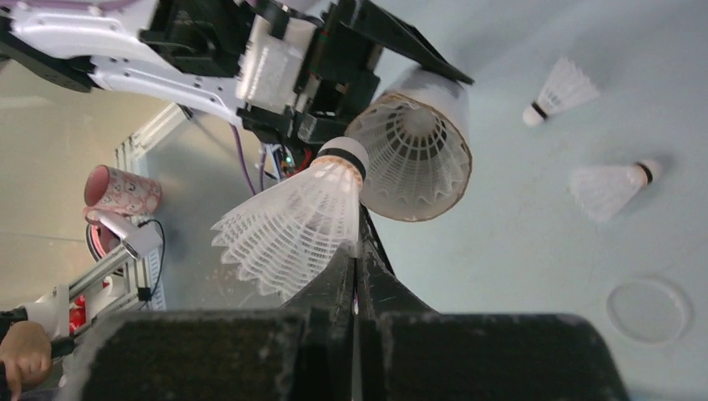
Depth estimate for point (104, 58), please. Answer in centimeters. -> Approx. 44.6 centimeters.
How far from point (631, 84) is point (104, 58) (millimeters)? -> Approx. 641 millimeters.
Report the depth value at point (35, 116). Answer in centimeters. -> Approx. 138.9 centimeters.
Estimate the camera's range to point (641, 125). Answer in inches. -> Approx. 15.9 inches.
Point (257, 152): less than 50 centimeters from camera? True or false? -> False.
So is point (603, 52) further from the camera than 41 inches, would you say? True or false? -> False.
